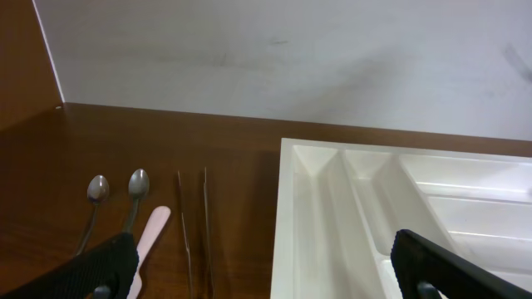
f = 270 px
end effector tip to the white plastic spoon @ (160, 216) distance	27.7 centimetres
required lateral move for the metal spoon @ (98, 186)	left
